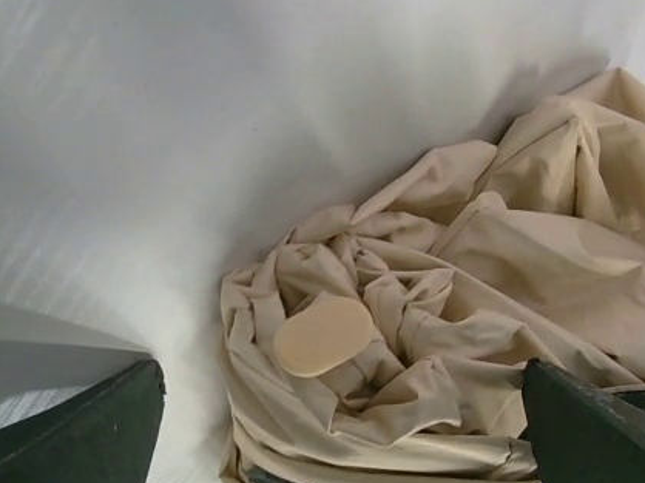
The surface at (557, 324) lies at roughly 16.8 centimetres from the camera.
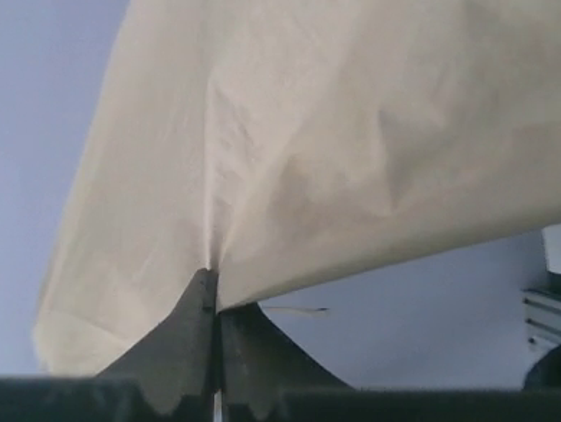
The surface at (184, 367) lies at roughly 8.1 centimetres from the camera.
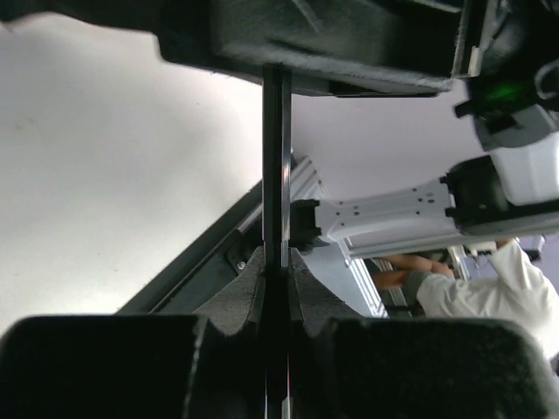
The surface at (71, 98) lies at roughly 41.9 centimetres from the camera.
